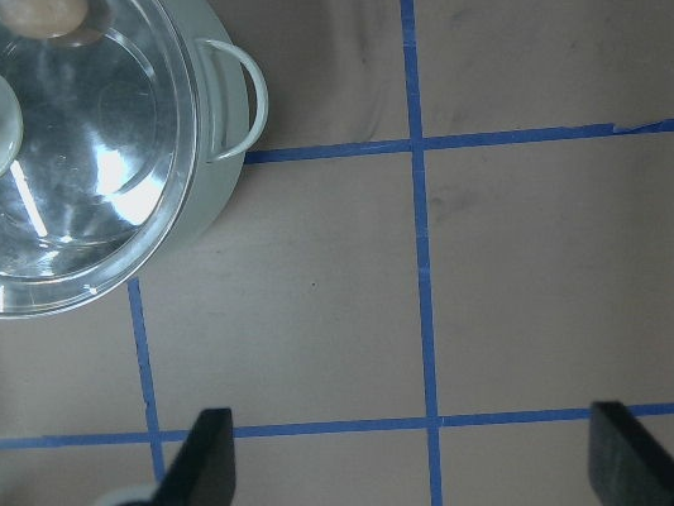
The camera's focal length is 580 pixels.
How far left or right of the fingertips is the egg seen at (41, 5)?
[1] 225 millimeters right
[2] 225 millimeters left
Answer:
[2]
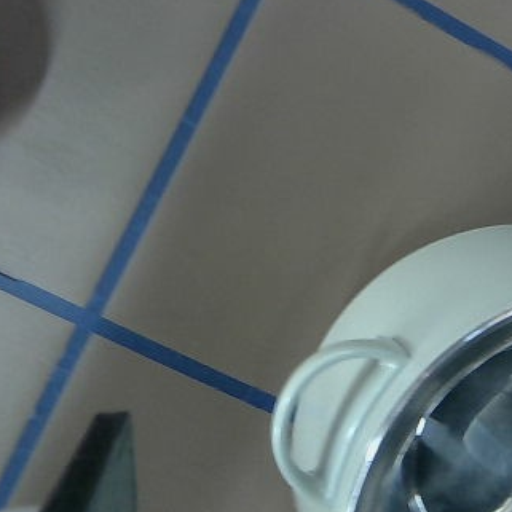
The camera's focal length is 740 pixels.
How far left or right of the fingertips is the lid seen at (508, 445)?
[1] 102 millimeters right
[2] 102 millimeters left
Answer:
[1]
